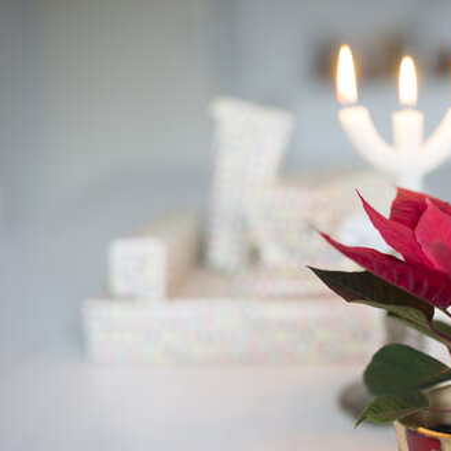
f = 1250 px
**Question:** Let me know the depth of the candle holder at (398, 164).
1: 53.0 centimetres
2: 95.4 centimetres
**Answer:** 2

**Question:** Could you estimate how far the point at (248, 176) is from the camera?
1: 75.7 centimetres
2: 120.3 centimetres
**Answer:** 2

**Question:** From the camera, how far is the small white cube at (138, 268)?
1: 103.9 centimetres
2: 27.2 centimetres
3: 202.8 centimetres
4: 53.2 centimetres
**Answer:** 1

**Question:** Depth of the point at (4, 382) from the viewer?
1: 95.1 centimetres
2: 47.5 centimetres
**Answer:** 1

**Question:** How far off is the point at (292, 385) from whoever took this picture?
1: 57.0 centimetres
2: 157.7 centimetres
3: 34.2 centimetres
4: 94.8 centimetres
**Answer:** 4

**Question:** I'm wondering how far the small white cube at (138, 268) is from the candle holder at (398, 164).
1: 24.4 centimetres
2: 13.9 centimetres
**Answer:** 1

